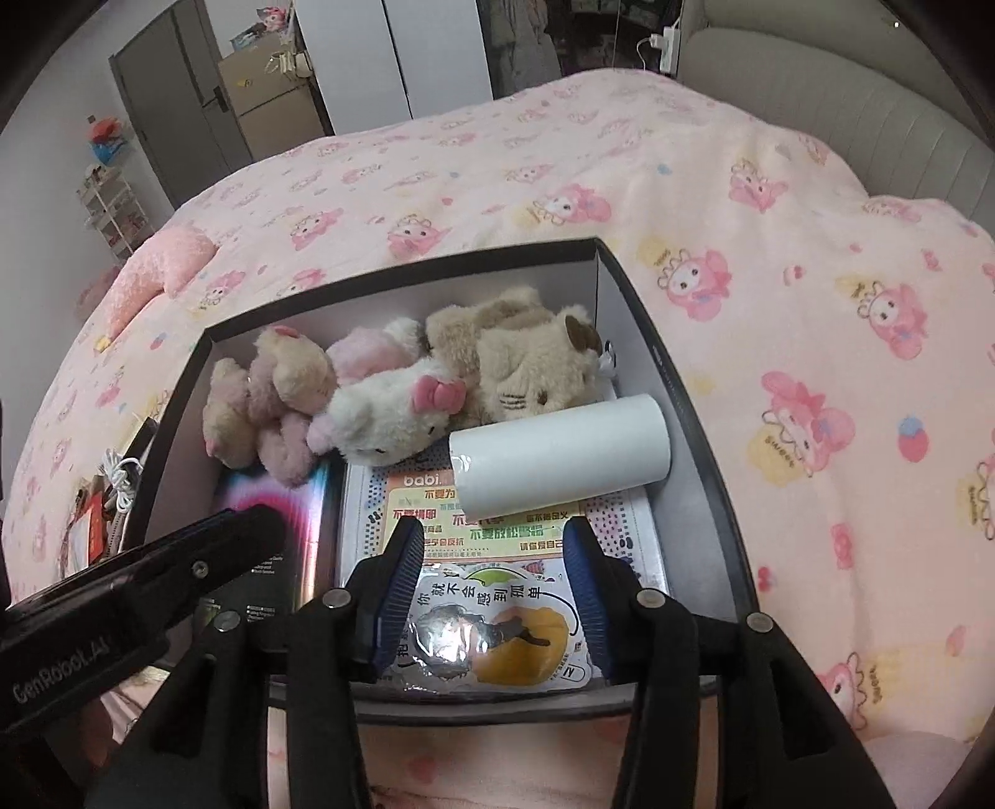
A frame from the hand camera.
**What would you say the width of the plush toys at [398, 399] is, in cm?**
Probably around 4.8 cm.

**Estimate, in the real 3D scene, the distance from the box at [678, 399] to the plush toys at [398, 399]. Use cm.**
It's about 12.9 cm.

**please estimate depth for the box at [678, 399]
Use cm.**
14.6 cm, roughly.

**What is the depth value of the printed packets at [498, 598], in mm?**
Roughly 170 mm from the viewpoint.

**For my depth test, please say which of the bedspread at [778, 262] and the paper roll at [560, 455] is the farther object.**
The bedspread, I'd say.

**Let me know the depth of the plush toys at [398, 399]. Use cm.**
Somewhere near 18.5 cm.

